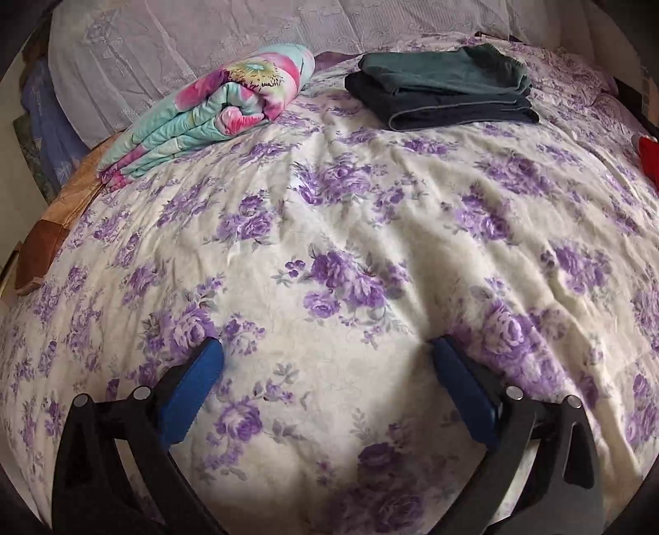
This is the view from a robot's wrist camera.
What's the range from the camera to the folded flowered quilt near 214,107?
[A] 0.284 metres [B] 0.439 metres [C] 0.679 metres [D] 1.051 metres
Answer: [A] 0.284 metres
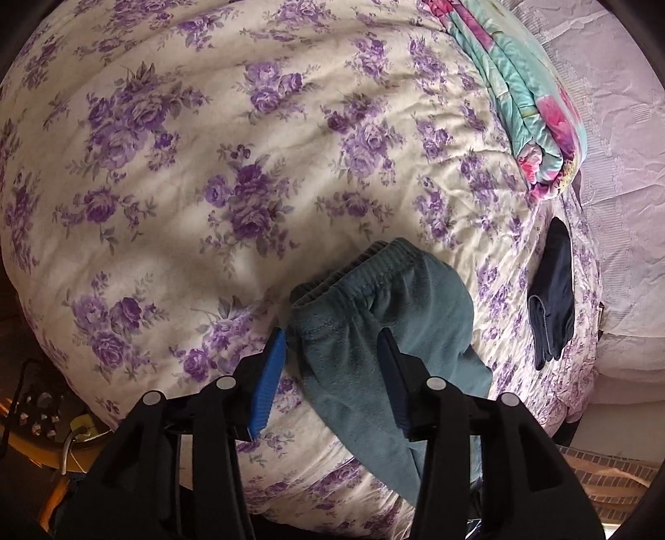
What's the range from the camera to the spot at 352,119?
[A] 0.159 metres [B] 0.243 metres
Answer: [A] 0.159 metres
